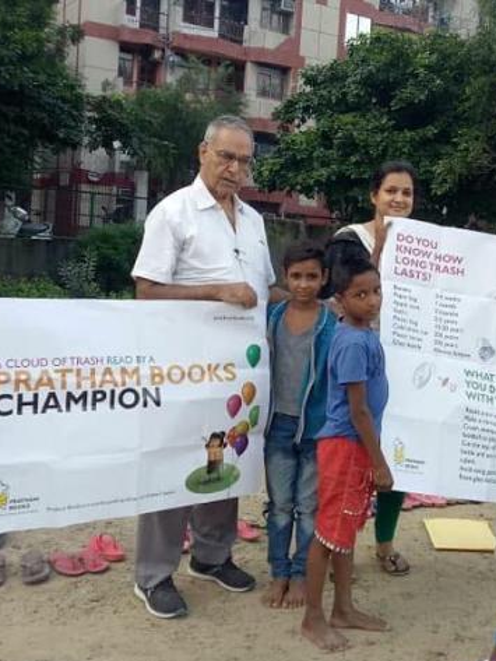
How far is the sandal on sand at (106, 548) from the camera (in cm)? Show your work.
Opposite edges: (90, 538), (125, 558)
Actual size ≈ 20.2 cm
Apparent size = √((125 - 90)² + (558 - 538)²) = 40 px
Focal length ≈ 900 px
Depth = focal length × actual size / apparent size = 900 × 20.2 / 40 = 454.5 cm
